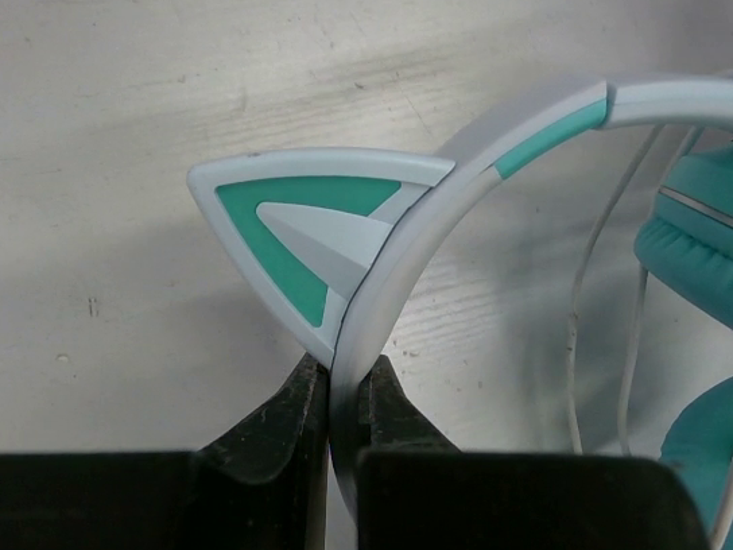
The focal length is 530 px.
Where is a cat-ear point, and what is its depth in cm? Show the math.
Position in the image: (307, 227)
Edge pixels: (221, 159), (377, 256)
Apparent size = sqrt((377 - 221)**2 + (256 - 159)**2) = 184 px
Actual size ~ 3.7 cm
Distance from the camera = focal length * actual size / apparent size = 530 * 3.7 / 184 = 10.7 cm
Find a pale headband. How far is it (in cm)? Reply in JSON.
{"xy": [528, 126], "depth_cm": 9.8}
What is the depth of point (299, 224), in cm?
11.0
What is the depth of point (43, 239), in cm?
16.5
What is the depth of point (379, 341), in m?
0.119
